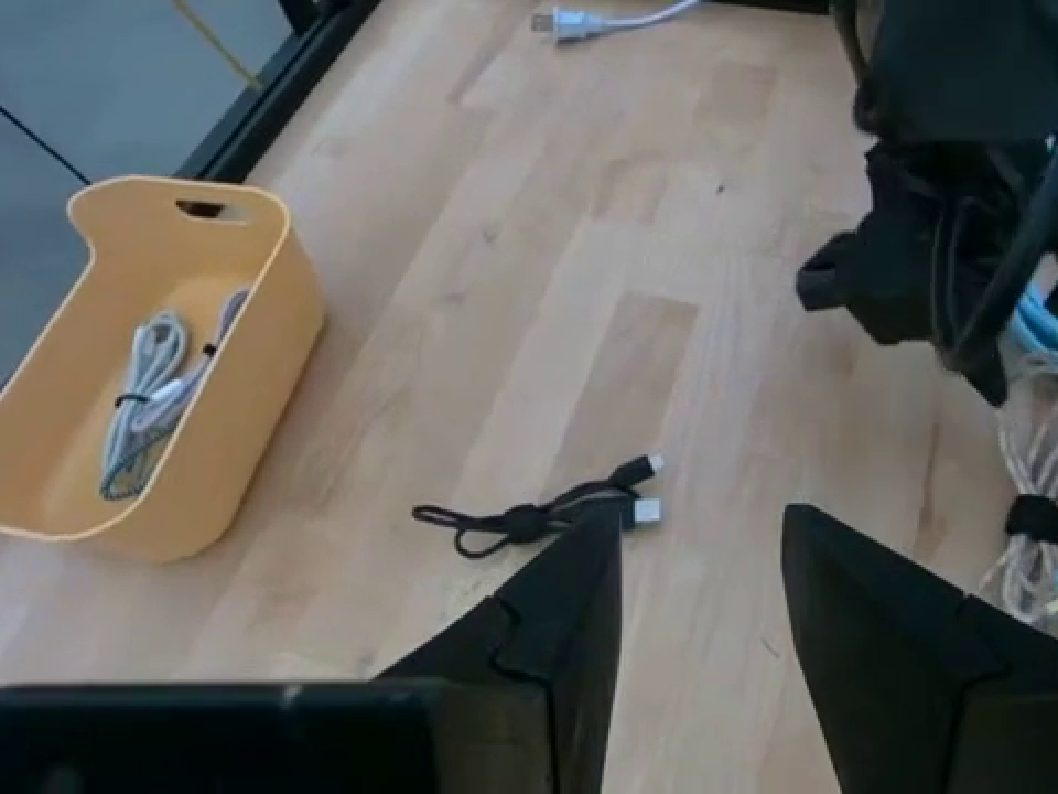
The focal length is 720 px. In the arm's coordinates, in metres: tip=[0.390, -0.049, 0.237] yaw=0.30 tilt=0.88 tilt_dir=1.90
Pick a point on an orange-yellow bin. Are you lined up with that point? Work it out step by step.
Orange-yellow bin: pixel (252, 331)
Where the gripper would land if lowered vertically: (680, 720)
Offset right in the image ≈ -0.211 m
Offset up in the image ≈ 0.176 m
Image right, in the arm's axes = (cos(yaw), sin(yaw)) = (cos(0.30), sin(0.30)) = (0.955, 0.296)
Image up, in the arm's axes = (-sin(yaw), cos(yaw)) = (-0.296, 0.955)
Move = offset right · image right + offset up · image up = -0.211 · (0.955, 0.296) + 0.176 · (-0.296, 0.955) = (-0.254, 0.106) m
New position = tip + move = (0.390, -0.049) + (-0.254, 0.106) = (0.136, 0.057) m
Distance to move = √((-0.254)² + 0.106²) = 0.275 m
Lined up (within 0.02 m)? 0.275 ≥ 0.02, so no
